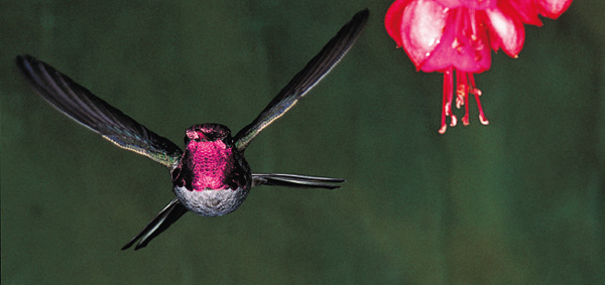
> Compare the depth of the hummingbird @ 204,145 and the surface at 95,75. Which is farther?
surface at 95,75
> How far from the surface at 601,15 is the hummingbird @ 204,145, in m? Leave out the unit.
0.222
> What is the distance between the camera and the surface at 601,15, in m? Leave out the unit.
0.453
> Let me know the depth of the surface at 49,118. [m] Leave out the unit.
0.447
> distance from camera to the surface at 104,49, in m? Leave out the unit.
0.442
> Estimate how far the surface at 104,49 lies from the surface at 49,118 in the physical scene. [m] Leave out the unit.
0.037
